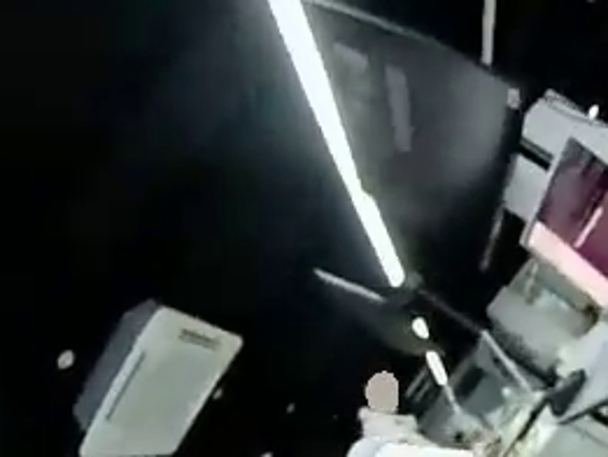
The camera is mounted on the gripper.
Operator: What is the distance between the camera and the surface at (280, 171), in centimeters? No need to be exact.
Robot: Estimated at 284 centimeters.
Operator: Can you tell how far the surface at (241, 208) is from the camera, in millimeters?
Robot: Close to 2795 millimeters.
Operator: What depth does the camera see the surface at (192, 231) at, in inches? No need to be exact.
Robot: 104 inches or so.
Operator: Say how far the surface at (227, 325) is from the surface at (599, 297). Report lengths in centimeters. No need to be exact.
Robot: Around 267 centimeters.
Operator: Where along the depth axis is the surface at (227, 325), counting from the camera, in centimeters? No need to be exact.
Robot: 318 centimeters or so.
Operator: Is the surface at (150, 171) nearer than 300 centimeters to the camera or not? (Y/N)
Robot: Y
